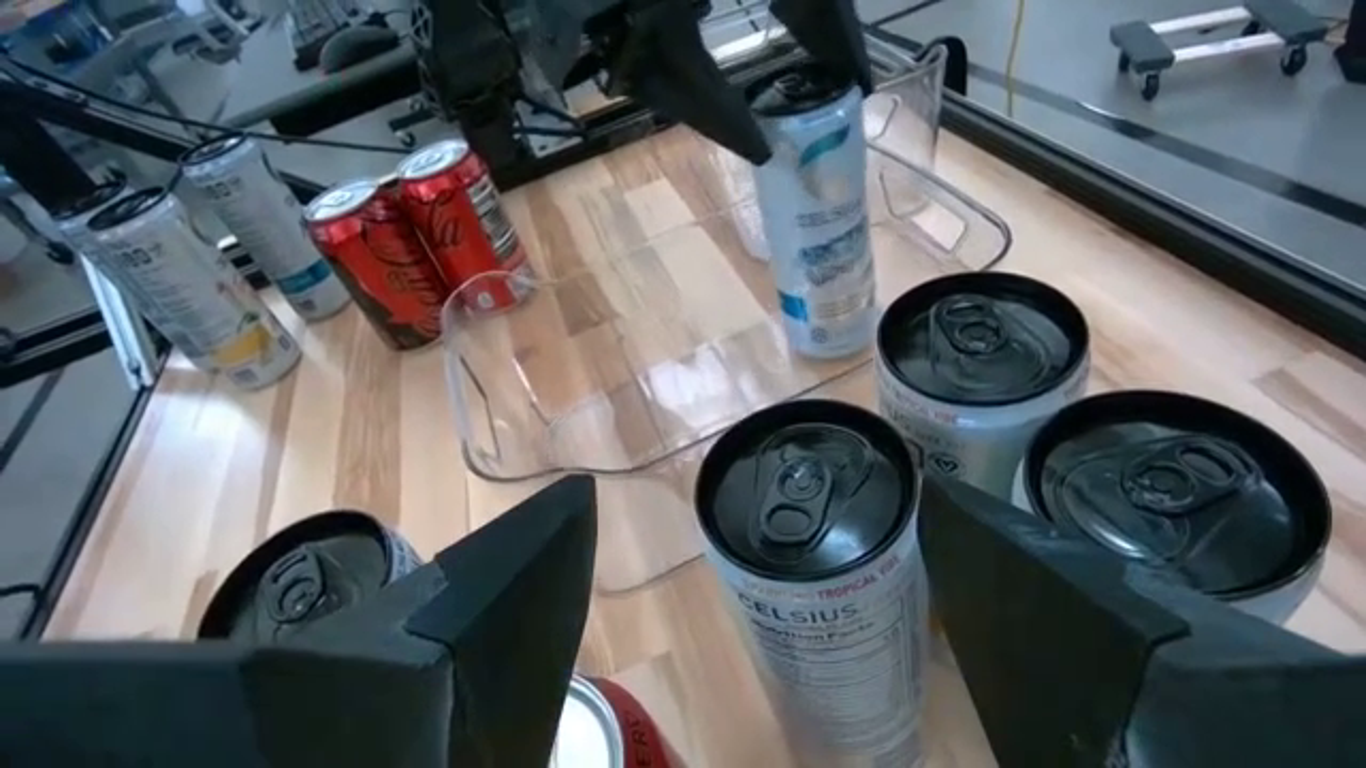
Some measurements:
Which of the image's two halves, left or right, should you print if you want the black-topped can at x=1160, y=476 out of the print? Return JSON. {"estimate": "left"}
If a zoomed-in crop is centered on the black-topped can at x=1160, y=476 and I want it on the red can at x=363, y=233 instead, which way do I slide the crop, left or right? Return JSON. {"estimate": "left"}
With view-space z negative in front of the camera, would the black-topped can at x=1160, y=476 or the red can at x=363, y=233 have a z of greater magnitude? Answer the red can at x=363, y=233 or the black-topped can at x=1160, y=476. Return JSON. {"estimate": "the red can"}
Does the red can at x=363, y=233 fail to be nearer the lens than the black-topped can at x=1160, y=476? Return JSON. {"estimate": "yes"}
